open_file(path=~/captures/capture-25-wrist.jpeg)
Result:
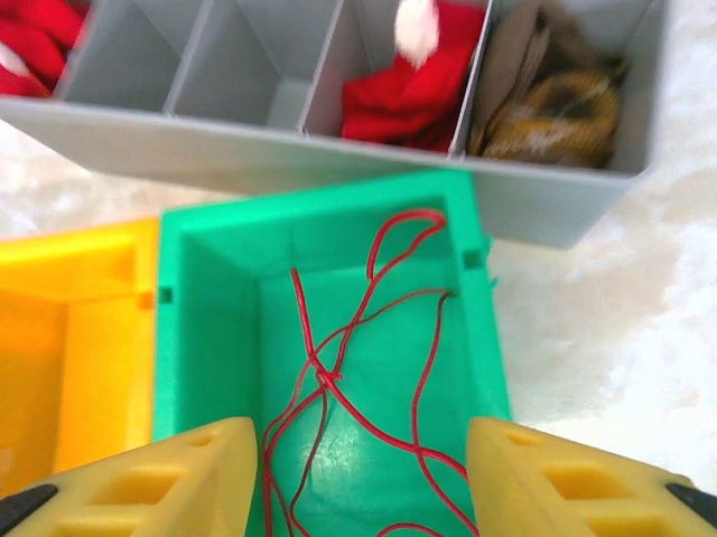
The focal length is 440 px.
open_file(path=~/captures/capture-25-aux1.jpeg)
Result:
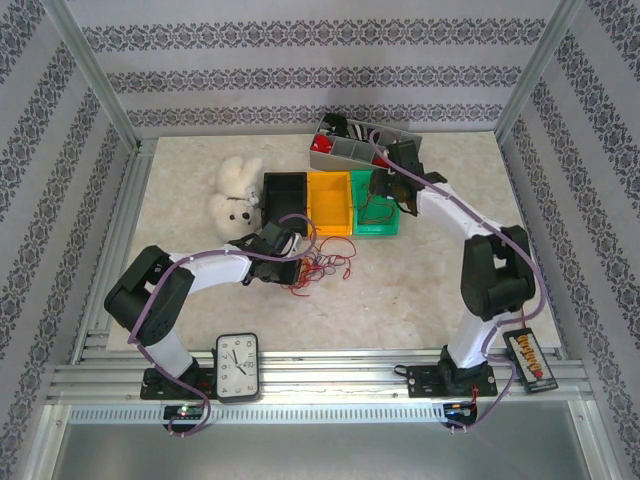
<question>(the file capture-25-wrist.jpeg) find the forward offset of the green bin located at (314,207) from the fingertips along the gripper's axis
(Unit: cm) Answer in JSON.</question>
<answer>{"value_cm": 8.8}</answer>
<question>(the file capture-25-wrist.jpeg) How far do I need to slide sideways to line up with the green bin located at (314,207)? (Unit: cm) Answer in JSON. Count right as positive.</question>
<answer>{"right_cm": -1.7}</answer>
